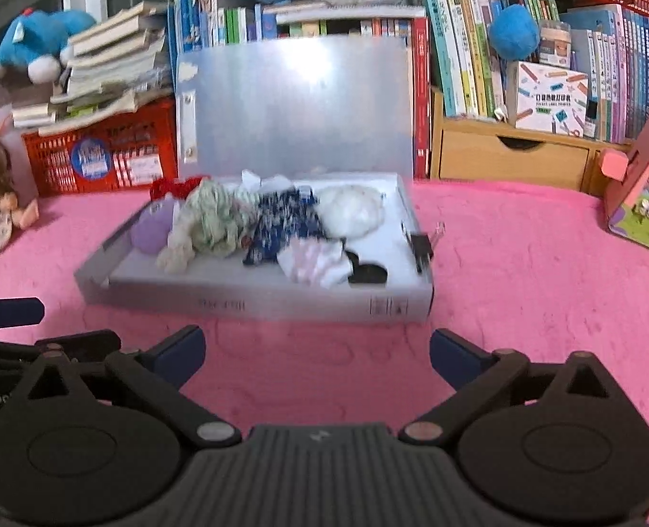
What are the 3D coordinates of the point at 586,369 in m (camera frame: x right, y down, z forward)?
(0.067, 0.028, 0.070)

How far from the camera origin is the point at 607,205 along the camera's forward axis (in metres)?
0.36

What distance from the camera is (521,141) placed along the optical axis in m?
0.42

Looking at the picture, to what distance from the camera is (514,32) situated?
0.34 m

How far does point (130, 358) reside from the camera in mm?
81

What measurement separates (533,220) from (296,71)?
35.9cm

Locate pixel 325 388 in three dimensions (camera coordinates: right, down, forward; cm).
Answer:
(0.1, 7.8, 21.1)

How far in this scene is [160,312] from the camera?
267mm

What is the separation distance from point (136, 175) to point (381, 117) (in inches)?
15.39

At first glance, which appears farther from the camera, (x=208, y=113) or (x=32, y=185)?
(x=32, y=185)

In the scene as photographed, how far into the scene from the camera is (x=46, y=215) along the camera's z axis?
0.47 metres

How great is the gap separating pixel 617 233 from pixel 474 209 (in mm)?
208

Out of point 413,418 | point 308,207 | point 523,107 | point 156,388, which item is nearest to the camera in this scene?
point 156,388

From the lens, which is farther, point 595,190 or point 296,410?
point 595,190

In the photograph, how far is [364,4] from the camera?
0.39 m

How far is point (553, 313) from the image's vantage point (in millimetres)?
249

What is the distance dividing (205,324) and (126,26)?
43.6cm

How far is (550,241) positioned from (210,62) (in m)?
0.49

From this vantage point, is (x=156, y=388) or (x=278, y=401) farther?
(x=278, y=401)

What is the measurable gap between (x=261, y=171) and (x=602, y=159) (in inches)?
18.22

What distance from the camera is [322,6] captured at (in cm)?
39.5

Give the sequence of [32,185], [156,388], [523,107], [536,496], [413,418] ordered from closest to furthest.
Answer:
[536,496]
[156,388]
[413,418]
[523,107]
[32,185]

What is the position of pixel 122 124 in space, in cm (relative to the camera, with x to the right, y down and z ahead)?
(-31.6, -21.3, 46.1)
